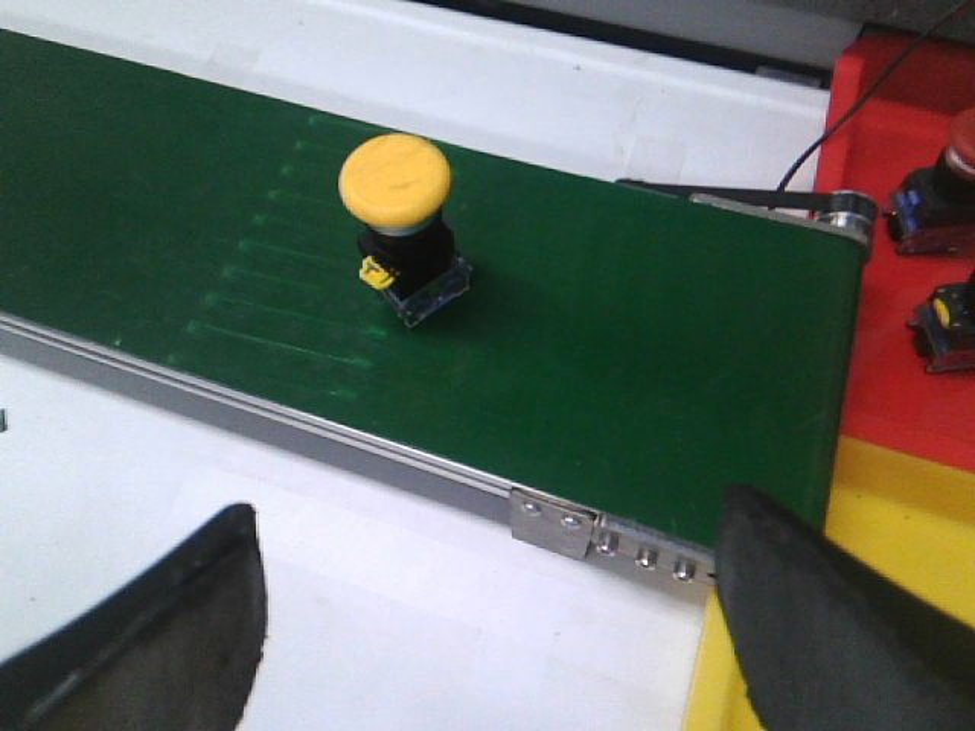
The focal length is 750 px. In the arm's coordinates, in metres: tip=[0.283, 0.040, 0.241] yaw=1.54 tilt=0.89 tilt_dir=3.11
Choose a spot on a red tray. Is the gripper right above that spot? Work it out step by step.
Red tray: at (901, 303)
Spot straight below the gripper: (505, 705)
Offset right in the image ~ 0.206 m
Offset up in the image ~ 0.179 m
Image right, in the arm's axes = (cos(yaw), sin(yaw)) = (cos(1.54), sin(1.54)) = (0.031, 1.000)
Image up, in the arm's axes = (-sin(yaw), cos(yaw)) = (-1.000, 0.031)
Move = offset right * image right + offset up * image up = 0.206 * (0.031, 1.000) + 0.179 * (-1.000, 0.031) = (-0.173, 0.212) m
Target = tip + move = (0.283, 0.040) + (-0.173, 0.212) = (0.110, 0.252) m
Distance to move = sqrt((-0.173)**2 + 0.212**2) = 0.274 m
Lined up (within 0.02 m)? 0.274 >= 0.02, so no
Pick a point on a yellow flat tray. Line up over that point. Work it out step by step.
Yellow flat tray: at (852, 532)
Spot straight below the gripper: (505, 705)
Offset right in the image ~ 0.155 m
Offset up in the image ~ 0.066 m
Image right, in the arm's axes = (cos(yaw), sin(yaw)) = (cos(1.54), sin(1.54)) = (0.031, 1.000)
Image up, in the arm's axes = (-sin(yaw), cos(yaw)) = (-1.000, 0.031)
Move = offset right * image right + offset up * image up = 0.155 * (0.031, 1.000) + 0.066 * (-1.000, 0.031) = (-0.061, 0.157) m
Target = tip + move = (0.283, 0.040) + (-0.061, 0.157) = (0.222, 0.197) m
Distance to move = sqrt((-0.061)**2 + 0.157**2) = 0.168 m
Lined up before moving (within 0.02 m)? 0.168 >= 0.02, so no
